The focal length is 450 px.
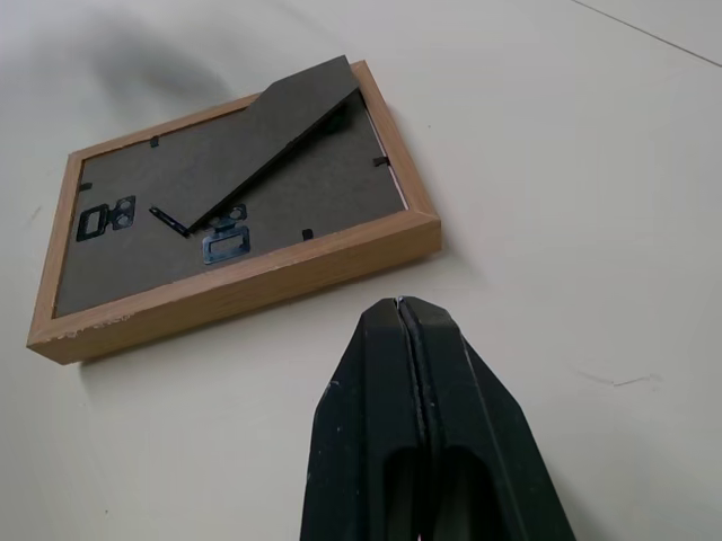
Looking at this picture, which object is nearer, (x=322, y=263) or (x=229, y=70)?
(x=322, y=263)

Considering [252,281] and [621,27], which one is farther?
[621,27]

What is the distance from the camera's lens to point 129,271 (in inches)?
7.31

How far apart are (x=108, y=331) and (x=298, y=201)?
0.093m

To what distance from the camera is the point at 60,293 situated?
0.609 feet

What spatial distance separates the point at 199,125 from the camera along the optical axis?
23.2cm

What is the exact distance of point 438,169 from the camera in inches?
8.71

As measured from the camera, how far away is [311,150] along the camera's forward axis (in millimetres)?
206

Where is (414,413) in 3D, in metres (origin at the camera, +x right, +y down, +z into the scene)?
(0.008, 0.021, 0.063)

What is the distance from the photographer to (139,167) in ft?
0.729

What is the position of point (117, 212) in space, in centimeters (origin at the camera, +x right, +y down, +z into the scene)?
(-11.2, -2.6, 20.7)

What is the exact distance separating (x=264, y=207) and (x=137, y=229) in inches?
2.35

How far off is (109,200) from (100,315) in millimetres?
66

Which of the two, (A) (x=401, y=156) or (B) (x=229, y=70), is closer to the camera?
(A) (x=401, y=156)

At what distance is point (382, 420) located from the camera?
61 millimetres

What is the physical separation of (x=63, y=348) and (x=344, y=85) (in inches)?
6.60

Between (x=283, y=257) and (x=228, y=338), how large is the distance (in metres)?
0.045

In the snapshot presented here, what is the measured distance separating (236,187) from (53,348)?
98mm

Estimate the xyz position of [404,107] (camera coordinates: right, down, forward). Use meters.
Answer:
(0.027, -0.090, 0.249)

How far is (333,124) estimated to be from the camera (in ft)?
0.696

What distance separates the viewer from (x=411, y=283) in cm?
18.8
